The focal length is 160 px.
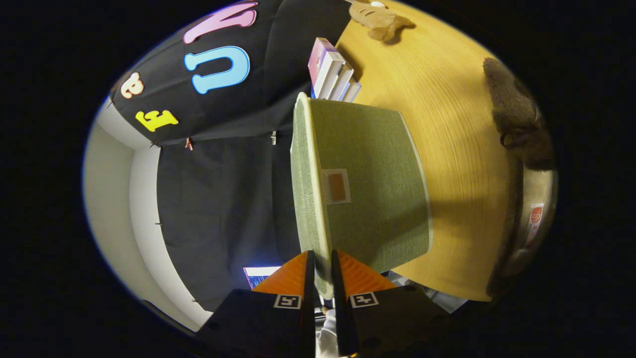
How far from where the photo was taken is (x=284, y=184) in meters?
1.04

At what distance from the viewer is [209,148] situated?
0.97 metres

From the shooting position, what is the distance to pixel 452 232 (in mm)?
170

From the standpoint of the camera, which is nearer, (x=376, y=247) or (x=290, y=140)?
(x=376, y=247)

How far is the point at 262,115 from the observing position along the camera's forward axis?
0.92 m

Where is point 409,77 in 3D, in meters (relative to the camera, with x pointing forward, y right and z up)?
(0.188, 0.149, 0.211)

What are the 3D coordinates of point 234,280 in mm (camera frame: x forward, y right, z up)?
(870, -650, -804)

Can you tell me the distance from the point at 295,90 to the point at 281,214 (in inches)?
33.97

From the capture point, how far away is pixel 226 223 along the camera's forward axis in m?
0.93

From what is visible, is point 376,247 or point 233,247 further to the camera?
point 233,247

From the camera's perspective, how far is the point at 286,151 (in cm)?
106.1

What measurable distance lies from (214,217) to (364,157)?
111.6cm

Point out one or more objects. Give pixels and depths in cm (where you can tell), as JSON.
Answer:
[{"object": "black cloth wall", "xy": [223, 199], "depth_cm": 95.3}, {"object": "tan plush toy", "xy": [378, 19]}, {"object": "lit screen", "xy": [261, 276], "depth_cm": 83.8}, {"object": "brown furry shoe", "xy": [519, 129]}, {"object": "storage box", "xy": [372, 199], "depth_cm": 17.2}, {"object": "pale wall strip", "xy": [144, 209]}]

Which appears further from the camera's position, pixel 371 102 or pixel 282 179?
pixel 282 179

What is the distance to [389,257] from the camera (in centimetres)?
16.7

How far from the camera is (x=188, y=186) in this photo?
906 mm

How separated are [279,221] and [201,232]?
2.006 ft

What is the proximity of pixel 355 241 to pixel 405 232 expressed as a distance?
7.2 centimetres
